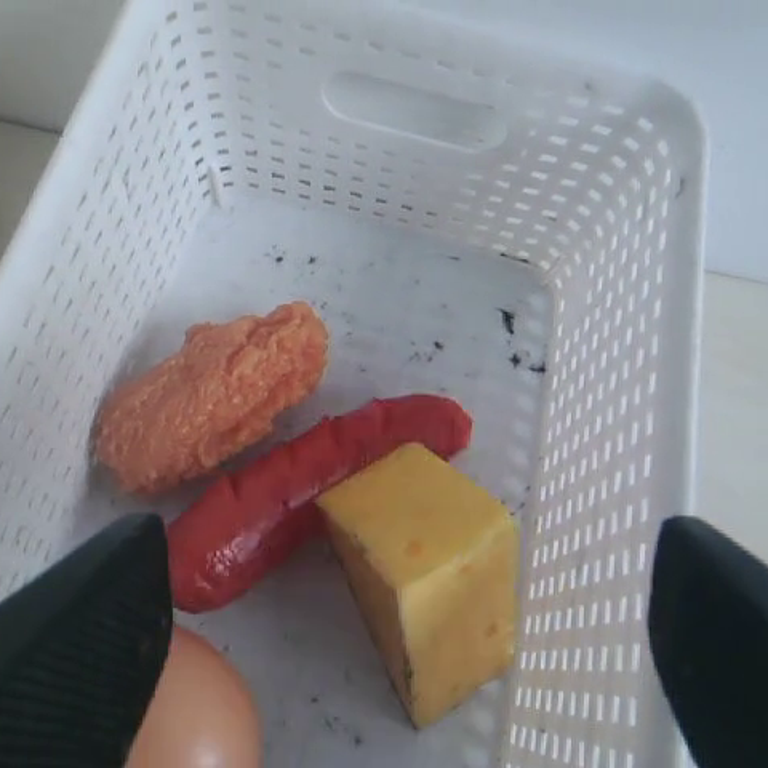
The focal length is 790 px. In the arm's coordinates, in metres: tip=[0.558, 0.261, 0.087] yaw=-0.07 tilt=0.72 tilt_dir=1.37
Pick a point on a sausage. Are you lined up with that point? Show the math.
Sausage: at (308, 482)
Where the gripper would land if lowered vertically: (378, 595)
Offset right in the image ≈ -0.016 m
Offset up in the image ≈ 0.030 m
Image right, in the arm's axes = (cos(yaw), sin(yaw)) = (cos(-0.07), sin(-0.07)) = (0.998, -0.070)
Image up, in the arm's axes = (-sin(yaw), cos(yaw)) = (0.070, 0.998)
Move = offset right × image right + offset up × image up = -0.016 × (0.998, -0.070) + 0.030 × (0.070, 0.998) = (-0.014, 0.031) m
Goal = tip + move = (0.558, 0.261) + (-0.014, 0.031) = (0.544, 0.292) m
Distance to move = √((-0.014)² + 0.031²) = 0.034 m
Lined up (within 0.02 m)? 0.034 ≥ 0.02, so no
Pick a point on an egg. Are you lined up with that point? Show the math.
Egg: at (196, 711)
Where the gripper would land if lowered vertically: (378, 595)
Offset right in the image ≈ -0.037 m
Offset up in the image ≈ -0.024 m
Image right, in the arm's axes = (cos(yaw), sin(yaw)) = (cos(-0.07), sin(-0.07)) = (0.998, -0.070)
Image up, in the arm's axes = (-sin(yaw), cos(yaw)) = (0.070, 0.998)
Move = offset right × image right + offset up × image up = -0.037 × (0.998, -0.070) + (-0.024) × (0.070, 0.998) = (-0.039, -0.021) m
Goal = tip + move = (0.558, 0.261) + (-0.039, -0.021) = (0.519, 0.240) m
Distance to move = √((-0.039)² + (-0.021)²) = 0.044 m
Lined up (within 0.02 m)? 0.044 ≥ 0.02, so no
